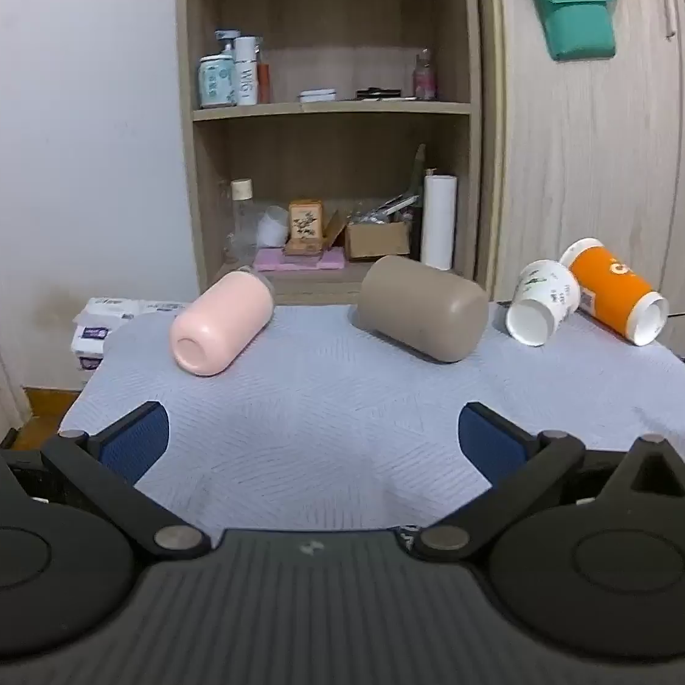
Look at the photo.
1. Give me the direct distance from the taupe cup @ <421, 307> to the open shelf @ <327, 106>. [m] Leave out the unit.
0.430
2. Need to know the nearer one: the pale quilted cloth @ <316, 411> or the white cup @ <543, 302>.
pale quilted cloth
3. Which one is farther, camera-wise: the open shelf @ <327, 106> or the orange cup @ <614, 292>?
open shelf
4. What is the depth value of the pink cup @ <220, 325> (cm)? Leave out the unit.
36.6
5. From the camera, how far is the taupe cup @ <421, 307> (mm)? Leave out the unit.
374
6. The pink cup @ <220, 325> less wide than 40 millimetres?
no
